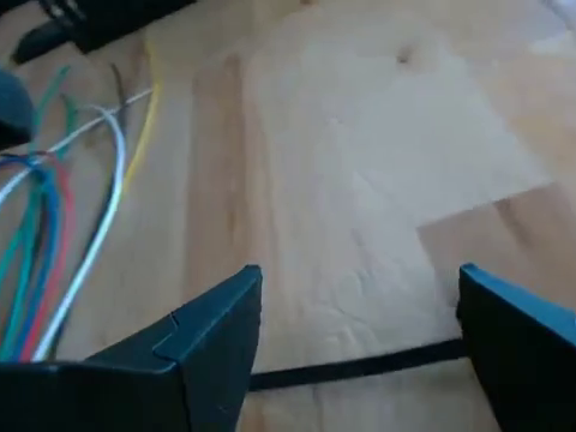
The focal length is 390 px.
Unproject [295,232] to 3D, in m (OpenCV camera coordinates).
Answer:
(0.003, 0.005, 0.125)

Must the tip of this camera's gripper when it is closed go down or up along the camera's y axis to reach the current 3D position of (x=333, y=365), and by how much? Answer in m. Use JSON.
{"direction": "down", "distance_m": 0.019}

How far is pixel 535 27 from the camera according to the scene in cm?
13.0

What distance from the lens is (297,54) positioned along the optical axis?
0.582 ft

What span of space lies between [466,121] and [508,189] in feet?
0.096

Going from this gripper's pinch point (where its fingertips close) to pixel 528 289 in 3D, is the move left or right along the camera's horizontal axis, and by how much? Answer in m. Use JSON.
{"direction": "right", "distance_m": 0.036}

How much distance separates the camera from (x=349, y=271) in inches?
4.31

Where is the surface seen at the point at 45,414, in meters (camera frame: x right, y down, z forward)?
(-0.021, 0.018, 0.037)

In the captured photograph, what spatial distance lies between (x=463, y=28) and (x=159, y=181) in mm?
137

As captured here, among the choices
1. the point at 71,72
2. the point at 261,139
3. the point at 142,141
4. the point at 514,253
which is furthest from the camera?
the point at 71,72

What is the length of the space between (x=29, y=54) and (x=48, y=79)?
0.167ft

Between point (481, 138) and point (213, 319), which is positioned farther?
point (481, 138)

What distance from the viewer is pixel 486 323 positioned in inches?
3.29

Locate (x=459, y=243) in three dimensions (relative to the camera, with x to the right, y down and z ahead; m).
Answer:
(0.046, 0.007, 0.101)

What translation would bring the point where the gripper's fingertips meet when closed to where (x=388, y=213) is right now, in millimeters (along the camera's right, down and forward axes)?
(9, -20, 7)

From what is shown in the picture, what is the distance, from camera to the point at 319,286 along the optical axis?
11.1cm

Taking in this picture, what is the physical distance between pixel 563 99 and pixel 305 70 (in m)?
0.100

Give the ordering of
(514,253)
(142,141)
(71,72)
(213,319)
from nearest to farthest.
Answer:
(213,319), (514,253), (142,141), (71,72)

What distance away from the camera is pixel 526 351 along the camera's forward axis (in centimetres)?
7.0

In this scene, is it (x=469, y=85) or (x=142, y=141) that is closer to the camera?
(x=469, y=85)

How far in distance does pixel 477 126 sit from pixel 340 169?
0.046 metres

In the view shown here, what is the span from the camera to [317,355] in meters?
0.101

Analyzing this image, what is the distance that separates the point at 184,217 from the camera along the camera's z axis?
150 millimetres

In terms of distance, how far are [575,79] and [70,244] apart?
7.66 inches

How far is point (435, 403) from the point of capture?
3.30 inches

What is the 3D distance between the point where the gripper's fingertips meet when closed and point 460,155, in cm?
5.0

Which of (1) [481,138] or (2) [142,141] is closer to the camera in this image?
(1) [481,138]
